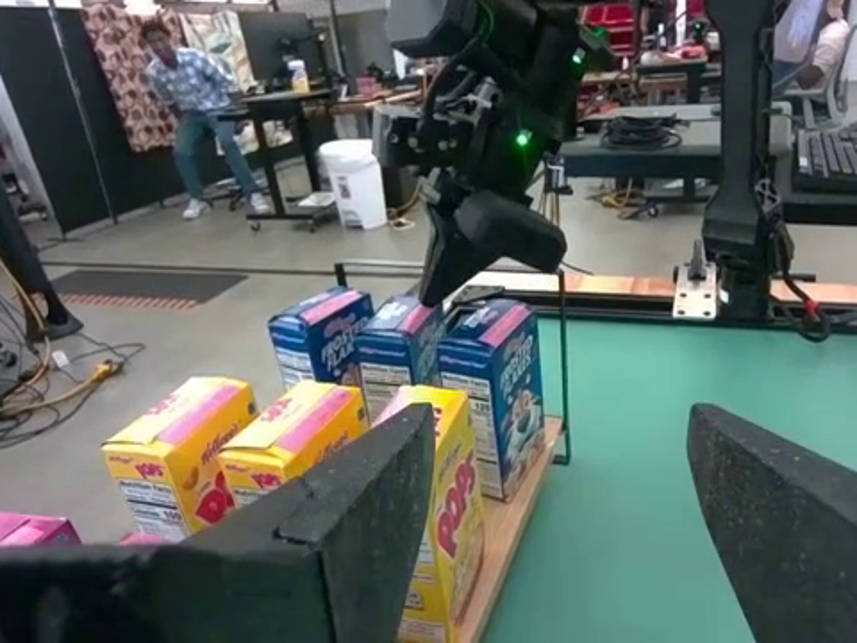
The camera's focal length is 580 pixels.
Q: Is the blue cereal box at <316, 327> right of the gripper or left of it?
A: left
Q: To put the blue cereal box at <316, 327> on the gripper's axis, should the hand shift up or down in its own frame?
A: down
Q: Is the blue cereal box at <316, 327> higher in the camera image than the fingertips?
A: yes
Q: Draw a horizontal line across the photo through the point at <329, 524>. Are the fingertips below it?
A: no
